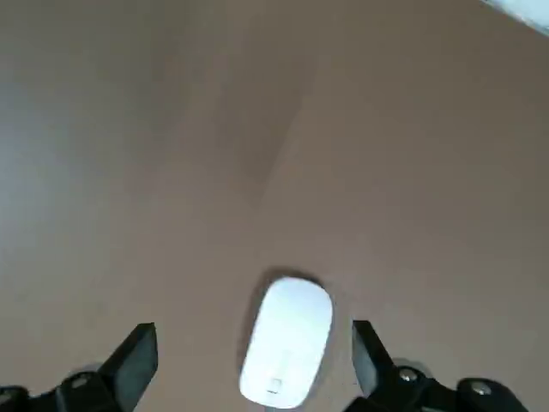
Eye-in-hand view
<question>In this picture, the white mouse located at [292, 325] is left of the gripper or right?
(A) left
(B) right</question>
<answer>B</answer>
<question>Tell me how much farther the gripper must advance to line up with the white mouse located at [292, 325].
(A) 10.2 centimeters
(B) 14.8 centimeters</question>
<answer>A</answer>
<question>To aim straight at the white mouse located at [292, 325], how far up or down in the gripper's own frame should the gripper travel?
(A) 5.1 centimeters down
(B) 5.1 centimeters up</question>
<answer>A</answer>
